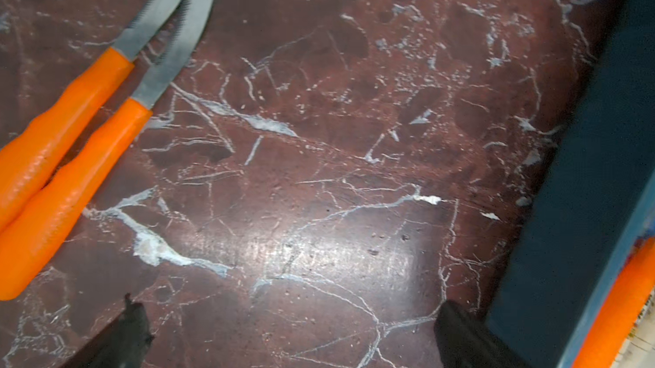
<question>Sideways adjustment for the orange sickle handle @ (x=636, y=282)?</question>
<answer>0.235 m right</answer>
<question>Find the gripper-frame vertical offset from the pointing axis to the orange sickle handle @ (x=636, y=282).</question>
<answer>0.080 m down</answer>
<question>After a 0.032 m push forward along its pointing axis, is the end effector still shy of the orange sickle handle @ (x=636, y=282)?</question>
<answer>yes</answer>
